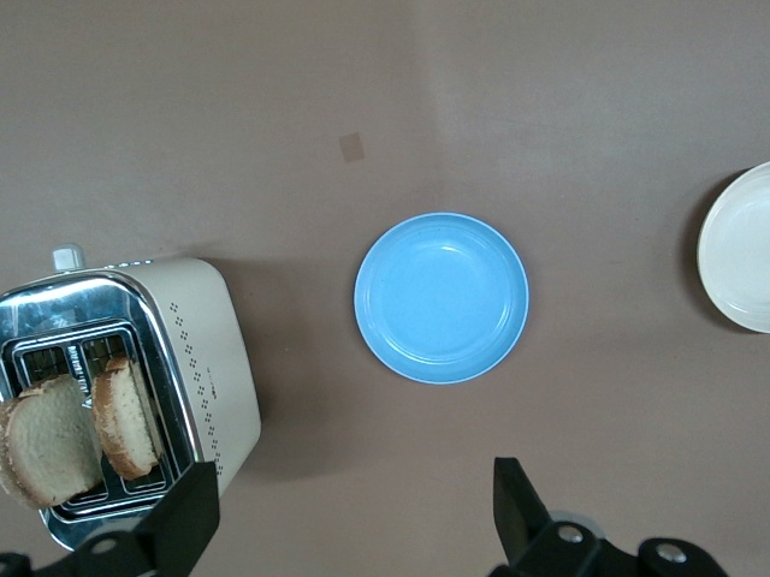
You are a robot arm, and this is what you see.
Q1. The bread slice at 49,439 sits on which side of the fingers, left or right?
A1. left

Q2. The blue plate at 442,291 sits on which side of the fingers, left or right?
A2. right

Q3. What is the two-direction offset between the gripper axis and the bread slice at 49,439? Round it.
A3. 0.27 m left, 0.08 m down

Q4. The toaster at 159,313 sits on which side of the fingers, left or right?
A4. left

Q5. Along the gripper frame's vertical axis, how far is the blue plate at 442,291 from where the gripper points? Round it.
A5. 0.03 m up

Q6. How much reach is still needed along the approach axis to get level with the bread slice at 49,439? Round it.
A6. approximately 0.21 m

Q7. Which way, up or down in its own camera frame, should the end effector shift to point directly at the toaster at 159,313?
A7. up

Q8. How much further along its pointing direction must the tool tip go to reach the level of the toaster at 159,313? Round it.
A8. approximately 0.23 m

